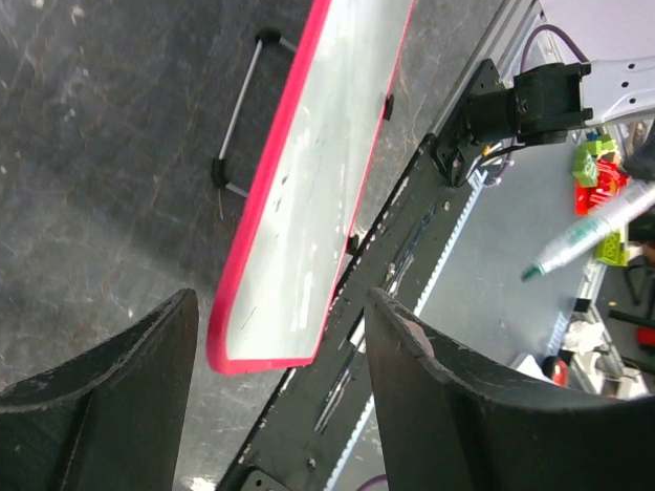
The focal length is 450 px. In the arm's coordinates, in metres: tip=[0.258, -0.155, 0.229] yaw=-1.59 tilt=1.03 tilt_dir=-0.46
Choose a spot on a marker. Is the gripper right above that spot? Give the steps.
Marker: at (639, 194)
Where the gripper would land: (248, 292)
Gap right in the picture ≈ 0.113 m
Gap up in the picture ≈ 0.035 m
Picture right, in the arm's axes = (cos(yaw), sin(yaw)) = (cos(-1.59), sin(-1.59)) = (-0.019, -1.000)
Picture up, in the arm's axes = (-sin(yaw), cos(yaw)) = (1.000, -0.019)
Move = gap right × picture right + gap up × picture up = 0.113 × (-0.019, -1.000) + 0.035 × (1.000, -0.019) = (0.033, -0.114) m
Goal = tip + move = (0.258, -0.155) + (0.033, -0.114) = (0.291, -0.269) m
Distance to move = √(0.033² + (-0.114)²) = 0.119 m
Lined up (within 0.02 m)? 0.119 ≥ 0.02, so no
